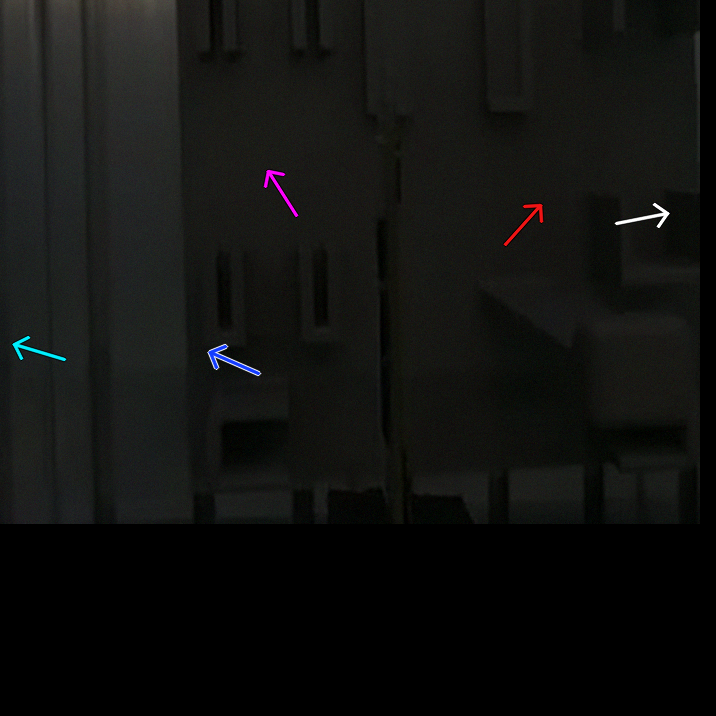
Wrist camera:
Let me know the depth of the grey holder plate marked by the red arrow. 416 mm
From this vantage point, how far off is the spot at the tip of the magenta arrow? 407 mm
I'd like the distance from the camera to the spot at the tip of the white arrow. 416 mm
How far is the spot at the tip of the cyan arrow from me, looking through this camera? 414 mm
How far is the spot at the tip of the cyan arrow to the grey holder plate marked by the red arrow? 216 mm
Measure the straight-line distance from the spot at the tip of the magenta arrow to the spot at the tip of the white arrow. 159 mm
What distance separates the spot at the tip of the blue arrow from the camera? 414 mm
